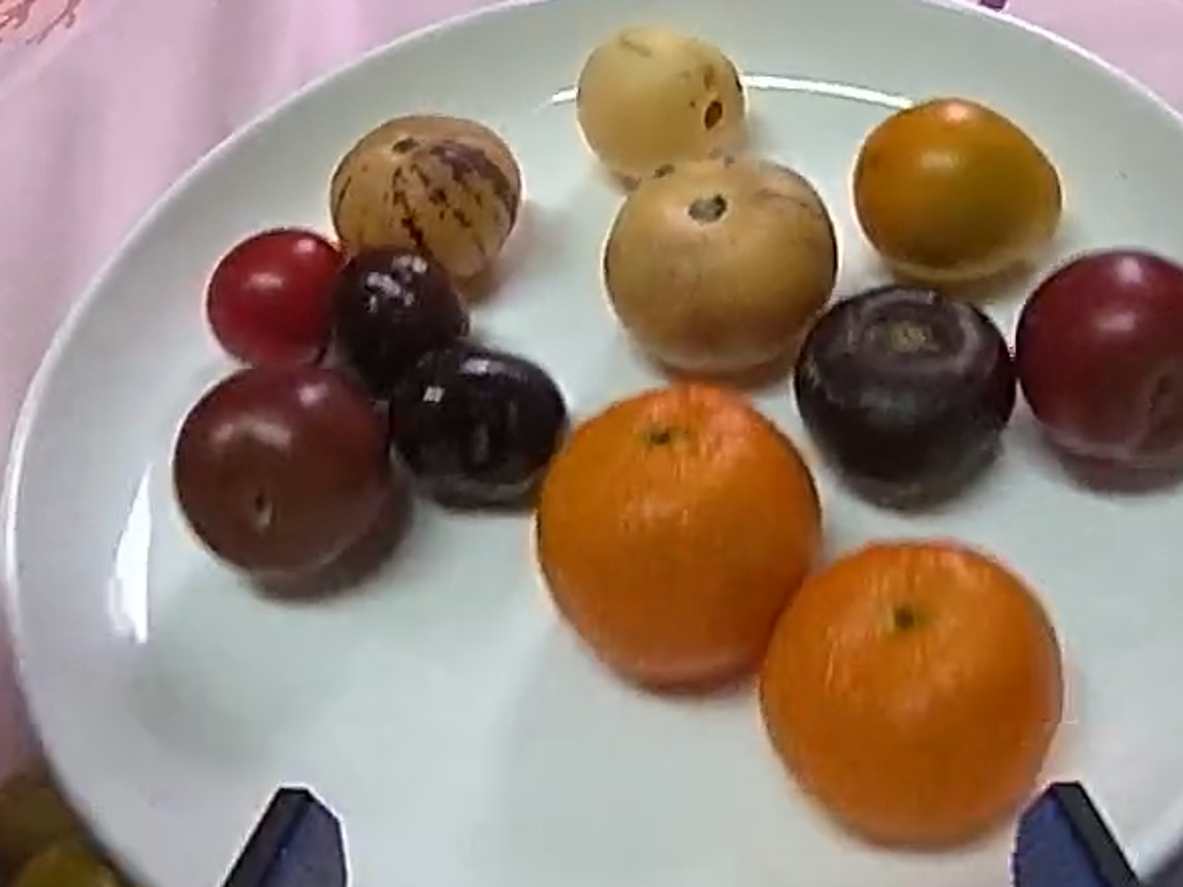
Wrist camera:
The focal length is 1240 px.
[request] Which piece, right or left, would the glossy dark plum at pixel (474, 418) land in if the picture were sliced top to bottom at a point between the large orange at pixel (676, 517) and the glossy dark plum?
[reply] left
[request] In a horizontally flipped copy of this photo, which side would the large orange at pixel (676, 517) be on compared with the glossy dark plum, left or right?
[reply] left
